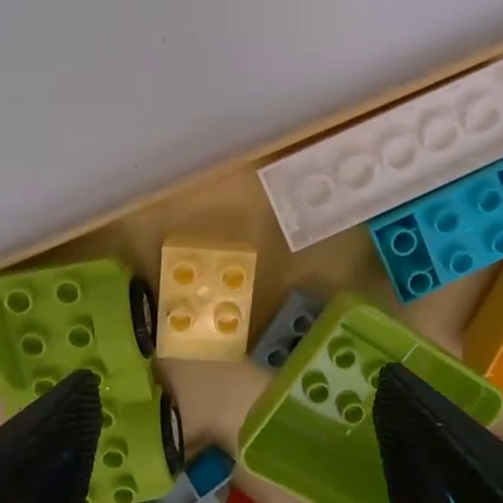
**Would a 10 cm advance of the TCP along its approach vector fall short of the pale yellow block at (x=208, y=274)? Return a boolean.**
false

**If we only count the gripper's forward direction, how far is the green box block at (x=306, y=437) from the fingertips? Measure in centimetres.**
approximately 4.0 cm

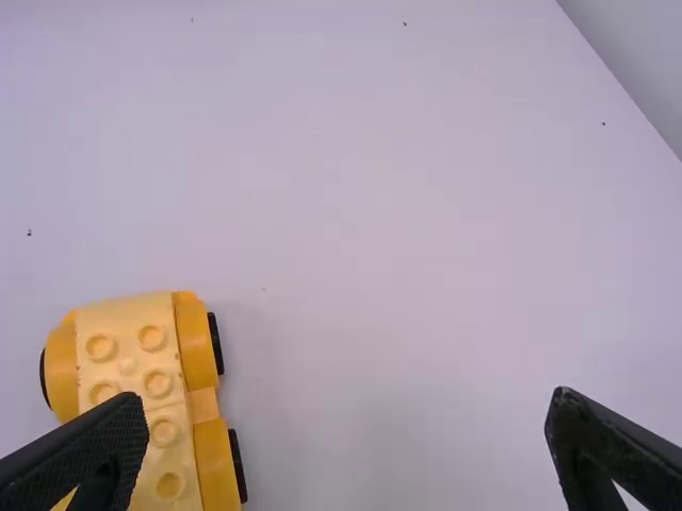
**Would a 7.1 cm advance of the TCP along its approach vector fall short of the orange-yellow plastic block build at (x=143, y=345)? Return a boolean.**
false

